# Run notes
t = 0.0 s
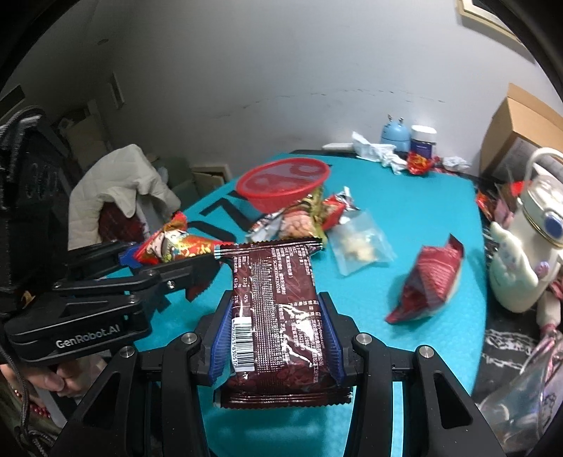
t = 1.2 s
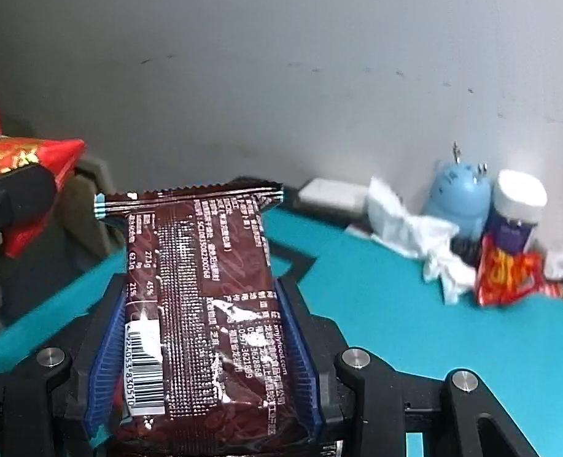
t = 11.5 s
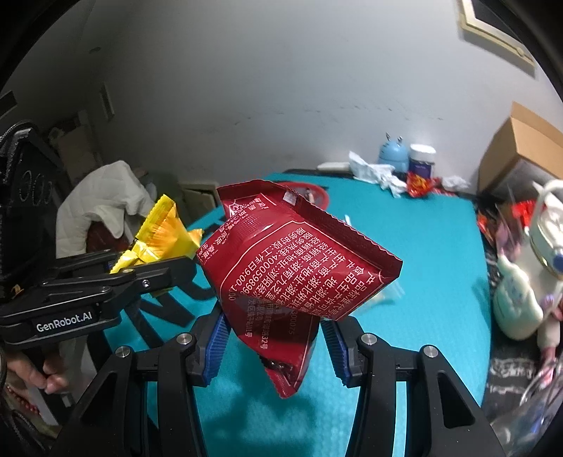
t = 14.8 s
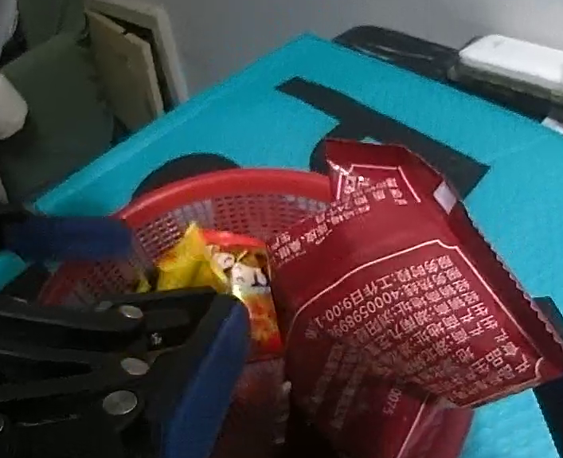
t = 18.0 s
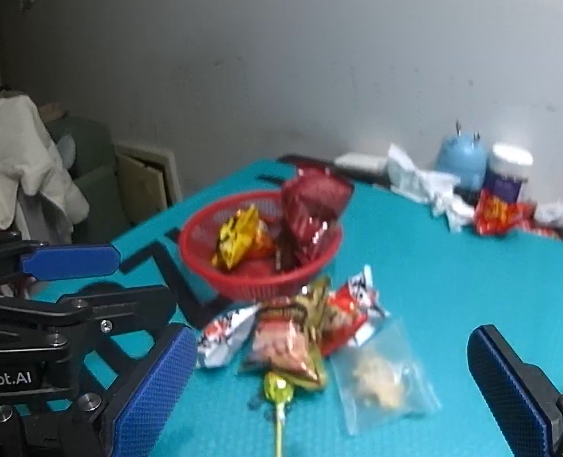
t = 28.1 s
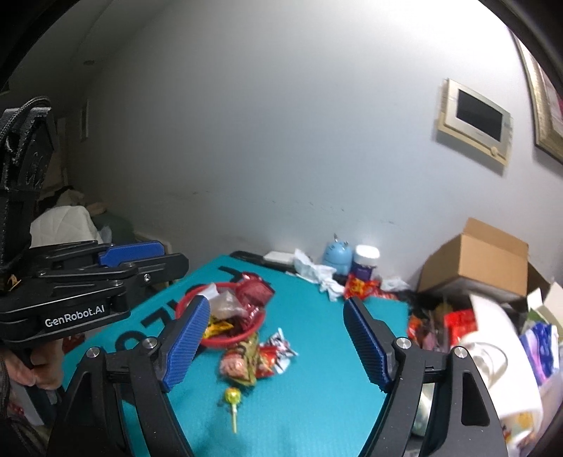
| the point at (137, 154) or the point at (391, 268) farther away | the point at (137, 154) |
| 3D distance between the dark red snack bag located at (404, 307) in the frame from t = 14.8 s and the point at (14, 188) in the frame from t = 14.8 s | 99.7 cm |
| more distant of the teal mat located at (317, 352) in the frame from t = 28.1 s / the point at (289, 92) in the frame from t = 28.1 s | the point at (289, 92) in the frame from t = 28.1 s |
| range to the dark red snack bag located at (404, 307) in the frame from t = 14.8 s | 10.3 cm |
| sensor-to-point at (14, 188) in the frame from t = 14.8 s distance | 90.7 cm |
